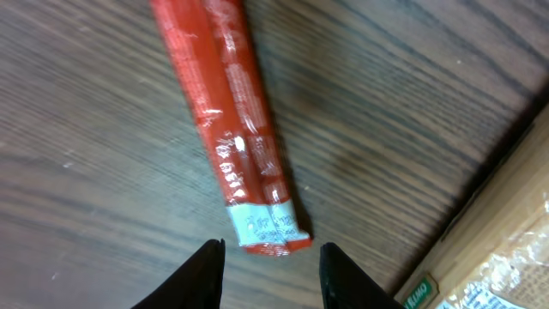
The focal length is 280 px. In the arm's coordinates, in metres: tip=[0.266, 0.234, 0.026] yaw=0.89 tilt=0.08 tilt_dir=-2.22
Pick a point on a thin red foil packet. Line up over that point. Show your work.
Thin red foil packet: at (201, 24)
Spot straight below the gripper: (276, 213)
Offset right in the image: about -0.025 m
Offset up in the image: about 0.072 m
Image right, in the arm's axes = (cos(yaw), sin(yaw)) = (cos(0.89), sin(0.89)) = (0.629, 0.777)
Image up, in the arm's axes = (-sin(yaw), cos(yaw)) = (-0.777, 0.629)
Move = offset right * image right + offset up * image up = -0.025 * (0.629, 0.777) + 0.072 * (-0.777, 0.629) = (-0.072, 0.026) m
New position = tip + move = (0.266, 0.234) + (-0.072, 0.026) = (0.194, 0.260) m
Distance to move = sqrt((-0.072)^2 + 0.026^2) = 0.077 m
Lined up to begin with (within 0.02 m)? 0.077 >= 0.02, so no
